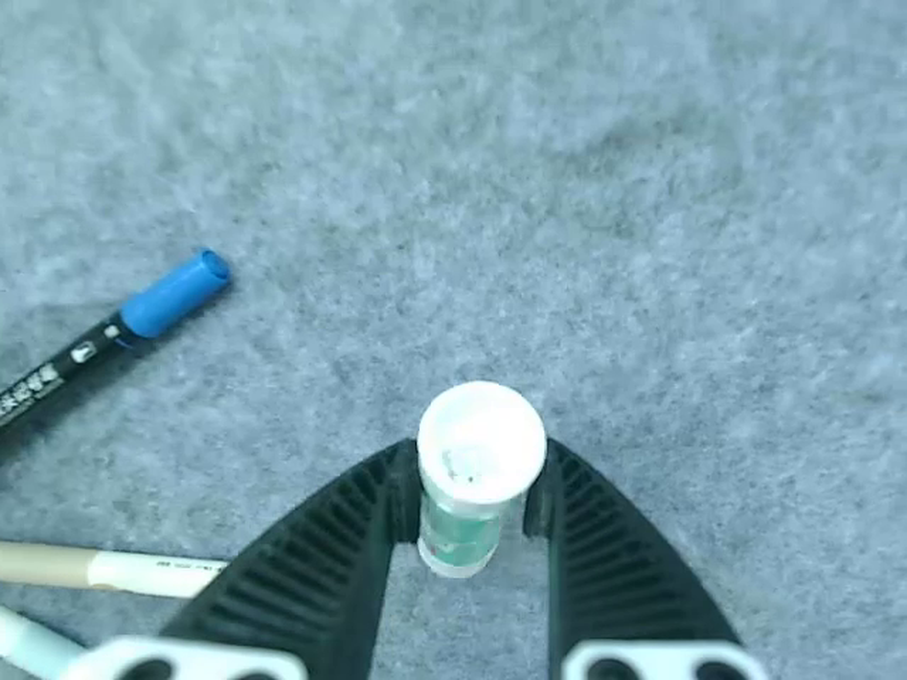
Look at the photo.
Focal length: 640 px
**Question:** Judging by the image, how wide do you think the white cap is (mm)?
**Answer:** 24 mm.

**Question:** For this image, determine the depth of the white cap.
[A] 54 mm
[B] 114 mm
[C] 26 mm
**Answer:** B

